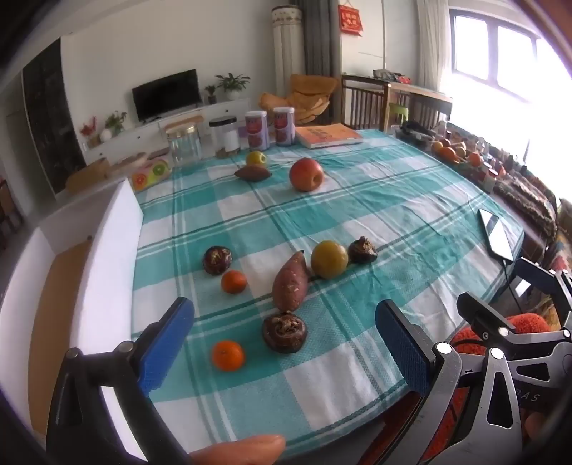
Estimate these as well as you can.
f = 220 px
Please estimate how far the yellow fruit located at [328, 260] lies from the small orange located at [227, 356].
A. 15.9 centimetres B. 7.8 centimetres C. 5.5 centimetres D. 11.1 centimetres
Answer: A
How distant is the red apple located at [306, 173] from the dark brown round fruit located at [285, 331]?
A. 103.7 centimetres B. 68.2 centimetres C. 29.4 centimetres D. 44.8 centimetres
Answer: C
The yellow fruit located at [328, 260] width?
A. 21.7 centimetres B. 47.3 centimetres C. 10.0 centimetres D. 4.6 centimetres
Answer: D
How far does the camera sit from the yellow fruit located at [328, 260]?
A. 17.4 centimetres B. 26.3 centimetres
Answer: B
